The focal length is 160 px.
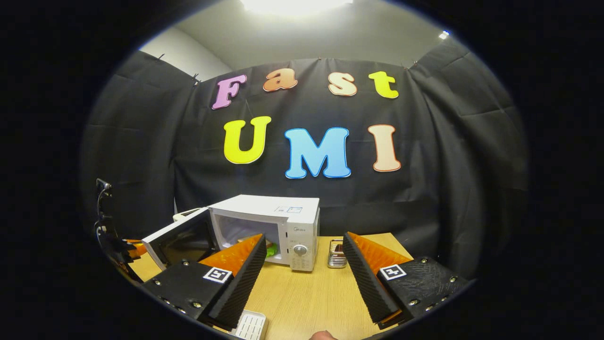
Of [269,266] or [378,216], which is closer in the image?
[269,266]

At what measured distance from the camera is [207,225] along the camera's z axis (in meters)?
0.44

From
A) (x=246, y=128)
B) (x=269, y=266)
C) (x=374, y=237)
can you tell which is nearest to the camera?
(x=269, y=266)

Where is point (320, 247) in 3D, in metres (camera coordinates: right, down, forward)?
(0.074, 0.365, 0.587)

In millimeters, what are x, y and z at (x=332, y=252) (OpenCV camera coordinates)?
(100, 311, 454)

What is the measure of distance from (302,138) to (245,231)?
58.7 centimetres

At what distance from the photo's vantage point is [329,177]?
770mm

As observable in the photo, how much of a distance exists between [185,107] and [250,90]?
68.3 cm

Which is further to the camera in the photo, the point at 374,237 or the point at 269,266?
the point at 374,237

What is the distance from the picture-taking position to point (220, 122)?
0.85 metres

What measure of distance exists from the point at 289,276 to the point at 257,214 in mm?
261

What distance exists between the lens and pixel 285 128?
0.81 meters

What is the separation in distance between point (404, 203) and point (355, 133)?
0.52 meters

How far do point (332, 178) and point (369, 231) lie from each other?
39.3 cm

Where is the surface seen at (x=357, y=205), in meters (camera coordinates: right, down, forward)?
(0.282, 0.188, 0.738)

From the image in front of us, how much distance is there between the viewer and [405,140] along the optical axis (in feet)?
2.33

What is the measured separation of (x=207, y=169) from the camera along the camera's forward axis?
0.84 m

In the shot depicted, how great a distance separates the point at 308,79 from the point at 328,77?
13.6 centimetres

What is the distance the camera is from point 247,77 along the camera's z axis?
858mm

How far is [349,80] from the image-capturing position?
2.576 ft

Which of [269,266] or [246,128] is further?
[246,128]

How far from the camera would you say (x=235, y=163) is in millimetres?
826

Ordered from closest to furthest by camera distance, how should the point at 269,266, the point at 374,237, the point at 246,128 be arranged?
the point at 269,266 → the point at 374,237 → the point at 246,128
